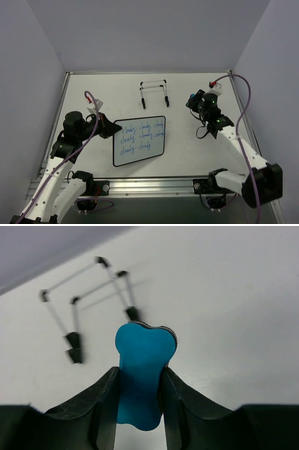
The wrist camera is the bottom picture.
**Question:** Need to know the nearer one: the spot at pixel [43, 285] or the blue bone-shaped eraser at pixel [143, 369].
[a] the spot at pixel [43, 285] [b] the blue bone-shaped eraser at pixel [143, 369]
**Answer:** [b] the blue bone-shaped eraser at pixel [143, 369]

**Question:** Find the depth of the spot at pixel [276, 386].
[a] 434 millimeters [b] 288 millimeters
**Answer:** [b] 288 millimeters

**Question:** Between the spot at pixel [261, 285] and the spot at pixel [87, 344], how much farther out is the latter?
[a] 116 millimeters [b] 166 millimeters [c] 81 millimeters
**Answer:** [a] 116 millimeters

**Question:** How far does the spot at pixel [155, 368] lie from the point of view of this shot?
[a] 134 millimeters [b] 63 millimeters [c] 92 millimeters
**Answer:** [a] 134 millimeters

**Question:** How much is the distance from the blue bone-shaped eraser at pixel [143, 369] to the spot at pixel [58, 368]?
[a] 210 millimeters [b] 730 millimeters [c] 113 millimeters [d] 392 millimeters
**Answer:** [d] 392 millimeters

